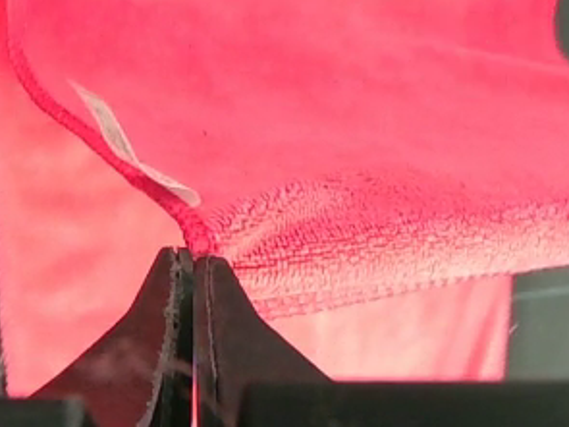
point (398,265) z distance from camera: 18 cm
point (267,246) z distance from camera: 16 cm
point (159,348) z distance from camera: 9 cm
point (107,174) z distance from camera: 30 cm
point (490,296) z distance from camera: 45 cm
